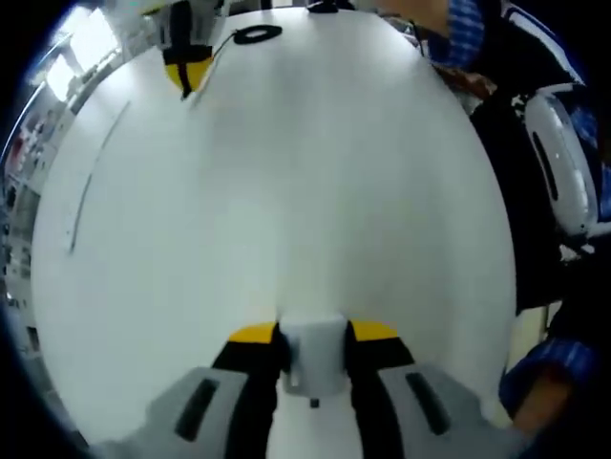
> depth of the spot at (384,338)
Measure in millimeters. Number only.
80
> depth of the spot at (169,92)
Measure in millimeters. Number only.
197
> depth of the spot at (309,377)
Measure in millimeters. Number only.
81
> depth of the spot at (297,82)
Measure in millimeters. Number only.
186
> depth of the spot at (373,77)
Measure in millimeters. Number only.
194
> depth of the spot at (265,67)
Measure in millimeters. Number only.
199
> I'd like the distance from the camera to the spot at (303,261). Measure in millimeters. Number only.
135
